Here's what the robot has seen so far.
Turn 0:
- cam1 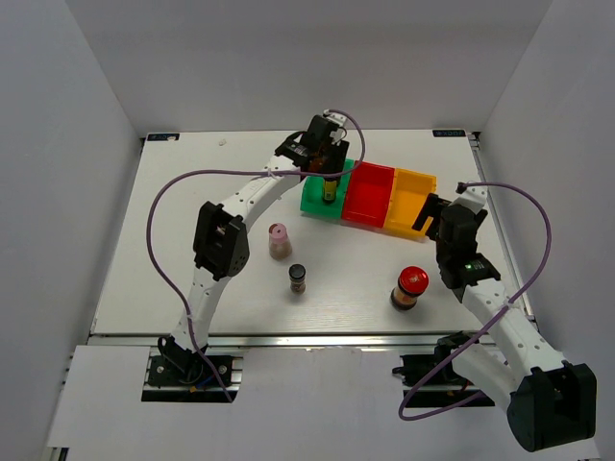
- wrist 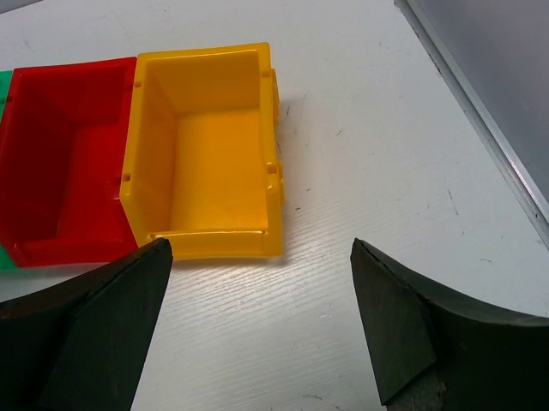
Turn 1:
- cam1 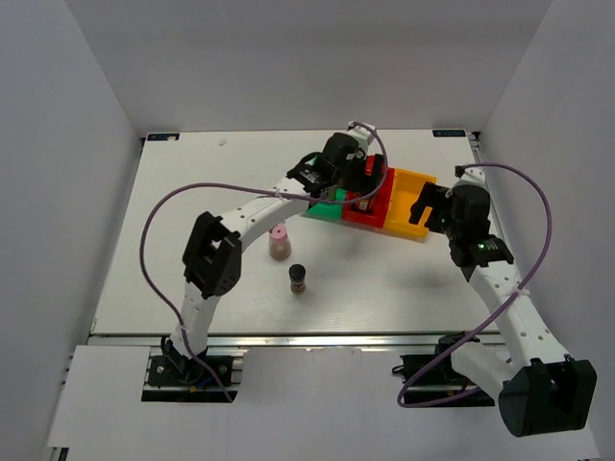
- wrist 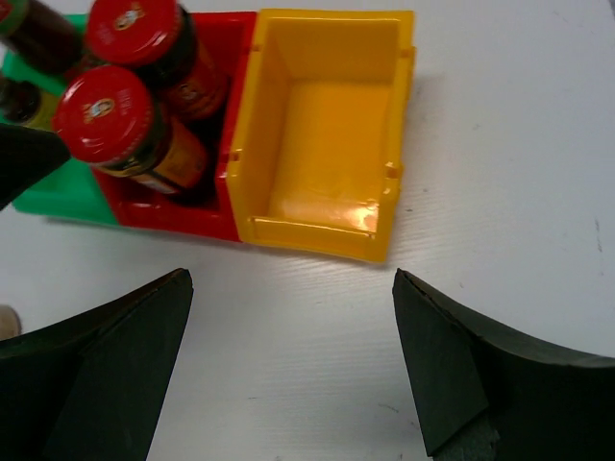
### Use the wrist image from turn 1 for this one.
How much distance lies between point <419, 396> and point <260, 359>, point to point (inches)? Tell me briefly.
Roughly 9.2 inches.

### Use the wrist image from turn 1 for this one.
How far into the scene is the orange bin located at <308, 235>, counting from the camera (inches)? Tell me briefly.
About 11.6 inches from the camera.

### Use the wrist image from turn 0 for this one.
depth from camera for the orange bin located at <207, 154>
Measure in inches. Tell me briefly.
About 13.7 inches from the camera.

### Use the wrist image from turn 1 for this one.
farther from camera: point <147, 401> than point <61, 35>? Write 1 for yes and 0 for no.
0

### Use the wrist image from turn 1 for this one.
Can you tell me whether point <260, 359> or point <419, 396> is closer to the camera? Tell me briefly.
Point <419, 396> is nearer the lens.

